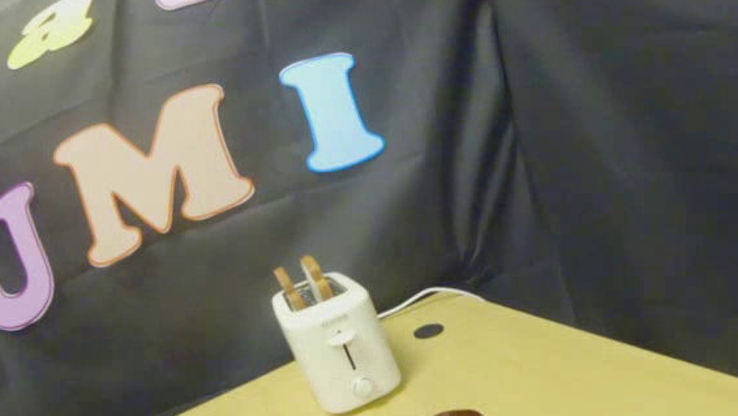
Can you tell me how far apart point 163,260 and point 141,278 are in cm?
6.1

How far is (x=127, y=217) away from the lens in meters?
0.74

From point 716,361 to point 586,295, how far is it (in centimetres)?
39.1

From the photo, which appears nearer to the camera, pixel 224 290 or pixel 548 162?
pixel 224 290

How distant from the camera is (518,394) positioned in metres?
0.44

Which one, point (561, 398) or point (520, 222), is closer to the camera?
point (561, 398)

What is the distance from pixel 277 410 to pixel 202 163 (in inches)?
21.82

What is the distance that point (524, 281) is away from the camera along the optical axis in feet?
3.25

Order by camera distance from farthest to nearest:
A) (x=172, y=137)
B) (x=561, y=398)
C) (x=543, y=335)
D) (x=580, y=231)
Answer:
(x=580, y=231) → (x=172, y=137) → (x=543, y=335) → (x=561, y=398)

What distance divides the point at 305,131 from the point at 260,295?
1.321 ft

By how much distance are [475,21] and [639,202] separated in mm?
705

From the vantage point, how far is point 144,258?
0.74m

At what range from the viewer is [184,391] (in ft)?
2.36

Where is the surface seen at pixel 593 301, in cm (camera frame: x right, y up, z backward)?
(56.4, -24.8, -91.4)

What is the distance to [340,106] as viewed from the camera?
93.3cm

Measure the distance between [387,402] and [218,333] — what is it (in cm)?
42.3

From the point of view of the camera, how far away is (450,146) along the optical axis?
989 mm

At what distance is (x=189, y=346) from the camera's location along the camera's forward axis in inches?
29.27

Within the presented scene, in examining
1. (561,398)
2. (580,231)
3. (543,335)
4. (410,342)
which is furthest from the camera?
(580,231)

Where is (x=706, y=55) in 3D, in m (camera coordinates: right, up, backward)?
(0.625, 0.425, -0.598)

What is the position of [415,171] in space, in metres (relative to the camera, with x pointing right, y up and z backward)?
(0.101, 0.095, -0.940)

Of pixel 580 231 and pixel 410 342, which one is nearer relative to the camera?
pixel 410 342

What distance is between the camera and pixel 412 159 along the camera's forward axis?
3.104 feet
